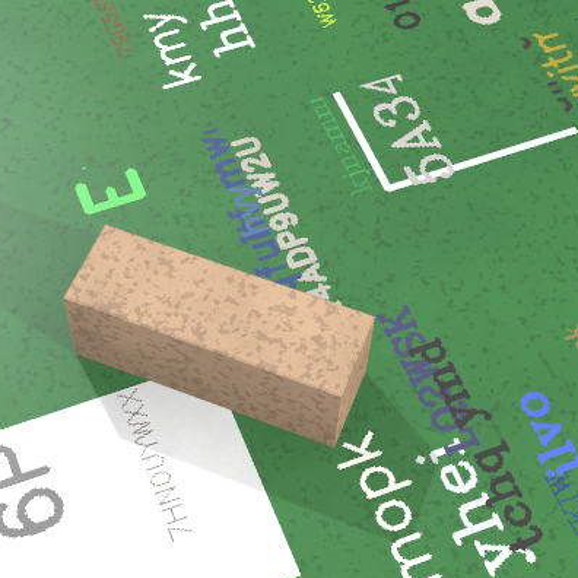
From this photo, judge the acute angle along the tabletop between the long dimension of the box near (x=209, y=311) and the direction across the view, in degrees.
21

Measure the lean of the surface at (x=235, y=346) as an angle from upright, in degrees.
90

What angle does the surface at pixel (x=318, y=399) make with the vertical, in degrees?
0

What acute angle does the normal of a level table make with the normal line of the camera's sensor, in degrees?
33

